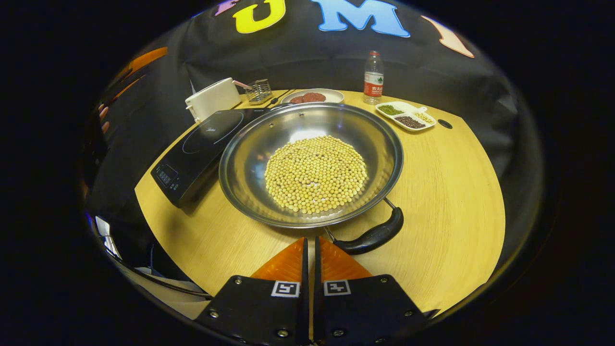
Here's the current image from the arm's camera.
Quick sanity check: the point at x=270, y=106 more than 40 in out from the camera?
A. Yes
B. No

B

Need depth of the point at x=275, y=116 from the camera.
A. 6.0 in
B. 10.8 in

B

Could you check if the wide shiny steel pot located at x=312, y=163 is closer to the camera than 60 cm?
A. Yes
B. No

A

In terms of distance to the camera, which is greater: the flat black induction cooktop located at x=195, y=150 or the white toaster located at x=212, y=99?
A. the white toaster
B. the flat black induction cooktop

A

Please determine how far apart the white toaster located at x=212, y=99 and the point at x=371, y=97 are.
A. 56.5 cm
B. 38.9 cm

A

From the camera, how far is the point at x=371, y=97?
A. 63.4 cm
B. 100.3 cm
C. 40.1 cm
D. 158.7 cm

C

